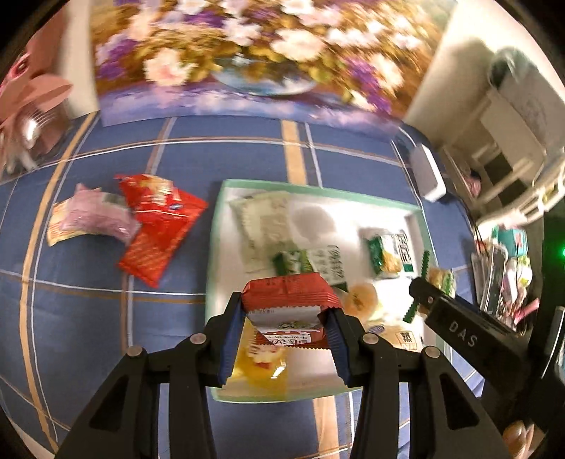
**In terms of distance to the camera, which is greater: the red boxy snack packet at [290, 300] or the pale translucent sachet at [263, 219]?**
the pale translucent sachet

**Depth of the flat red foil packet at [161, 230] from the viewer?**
around 20.5 cm

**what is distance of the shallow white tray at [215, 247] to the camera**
around 21.7 cm

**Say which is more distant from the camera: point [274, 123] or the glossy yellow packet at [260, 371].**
point [274, 123]

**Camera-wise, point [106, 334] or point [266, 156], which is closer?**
point [106, 334]

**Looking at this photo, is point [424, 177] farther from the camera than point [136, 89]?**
yes

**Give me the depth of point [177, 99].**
around 26.6 cm

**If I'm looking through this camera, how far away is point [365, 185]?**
around 32.8 cm

